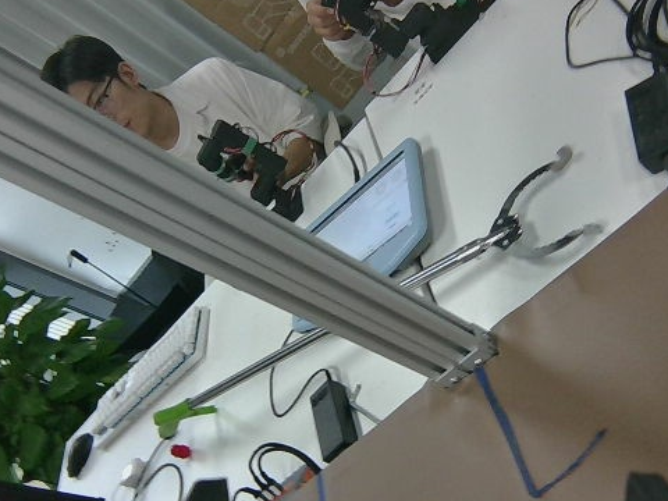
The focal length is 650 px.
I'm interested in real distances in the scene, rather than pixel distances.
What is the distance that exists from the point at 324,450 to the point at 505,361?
316 millimetres

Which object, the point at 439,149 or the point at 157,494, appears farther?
the point at 157,494

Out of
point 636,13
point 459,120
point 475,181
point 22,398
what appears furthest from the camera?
point 22,398

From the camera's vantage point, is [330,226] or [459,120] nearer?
[459,120]

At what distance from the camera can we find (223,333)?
1254 millimetres

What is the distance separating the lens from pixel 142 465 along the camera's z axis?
127.4 cm

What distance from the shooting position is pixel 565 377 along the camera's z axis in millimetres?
530

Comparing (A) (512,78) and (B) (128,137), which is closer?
(B) (128,137)

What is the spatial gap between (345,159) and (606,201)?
0.59 metres

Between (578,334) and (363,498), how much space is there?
279 mm

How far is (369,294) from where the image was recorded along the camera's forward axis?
525 mm

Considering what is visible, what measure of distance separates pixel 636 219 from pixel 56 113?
1.486 ft

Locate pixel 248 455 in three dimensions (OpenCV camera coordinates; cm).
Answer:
(-13.2, 31.7, 100.7)

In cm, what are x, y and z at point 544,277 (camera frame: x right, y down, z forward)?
(23.1, 3.0, 69.6)

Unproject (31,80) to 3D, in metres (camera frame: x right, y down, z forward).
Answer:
(-0.179, -0.101, 0.396)

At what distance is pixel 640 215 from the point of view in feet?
1.78

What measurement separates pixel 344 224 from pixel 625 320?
56.9 centimetres

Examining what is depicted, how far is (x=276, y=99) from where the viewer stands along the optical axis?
154.9cm

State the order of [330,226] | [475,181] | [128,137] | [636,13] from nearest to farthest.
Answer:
[128,137] → [636,13] → [475,181] → [330,226]

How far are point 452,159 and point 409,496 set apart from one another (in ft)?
1.63

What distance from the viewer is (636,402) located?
0.47 meters

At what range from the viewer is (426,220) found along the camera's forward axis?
0.86m

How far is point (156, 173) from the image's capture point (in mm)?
433
